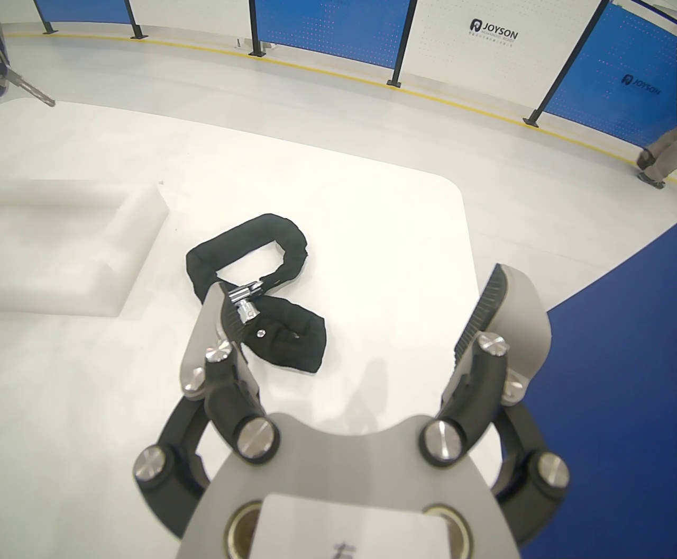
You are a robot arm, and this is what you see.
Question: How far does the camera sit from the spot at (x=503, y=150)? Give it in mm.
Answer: 2053mm

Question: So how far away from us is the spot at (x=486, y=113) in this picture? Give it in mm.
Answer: 2504mm

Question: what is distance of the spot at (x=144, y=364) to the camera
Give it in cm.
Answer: 22.6cm

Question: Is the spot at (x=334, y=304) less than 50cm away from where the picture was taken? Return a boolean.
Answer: true

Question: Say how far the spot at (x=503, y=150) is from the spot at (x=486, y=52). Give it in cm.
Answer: 96.5cm

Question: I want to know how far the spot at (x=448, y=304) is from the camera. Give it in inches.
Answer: 12.7in

